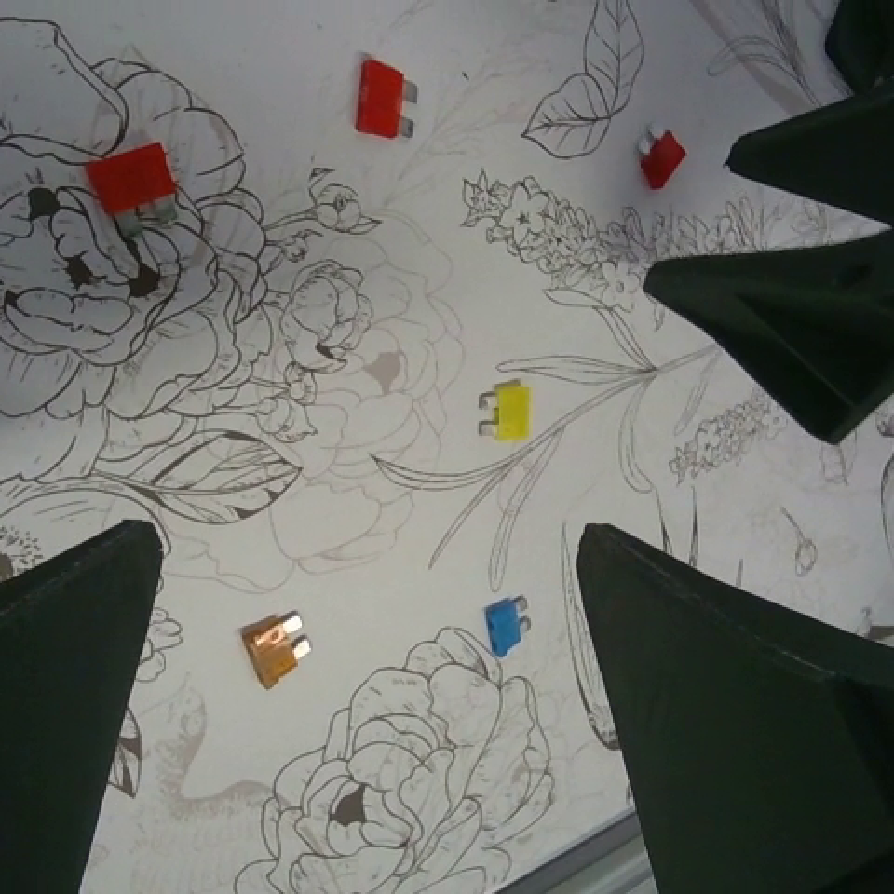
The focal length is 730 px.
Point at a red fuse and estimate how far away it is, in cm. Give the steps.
Position in the image: (386, 88)
Edge pixels: (383, 136), (391, 68)
Apparent size = sqrt((391 - 383)^2 + (136 - 68)^2) = 68 px
True size ≈ 1.9 cm
Distance = focal length * true size / apparent size = 730 * 1.9 / 68 = 20.4 cm
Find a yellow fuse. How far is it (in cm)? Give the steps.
Position in the image: (507, 399)
Edge pixels: (504, 384), (504, 440)
Apparent size = 440 - 384 = 56 px
True size ≈ 2.0 cm
Distance = focal length * true size / apparent size = 730 * 2.0 / 56 = 26.1 cm
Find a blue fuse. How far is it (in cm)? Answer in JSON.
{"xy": [507, 619], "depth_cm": 27.5}
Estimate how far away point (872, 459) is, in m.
0.405
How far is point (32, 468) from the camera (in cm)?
18.0
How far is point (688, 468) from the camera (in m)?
0.317
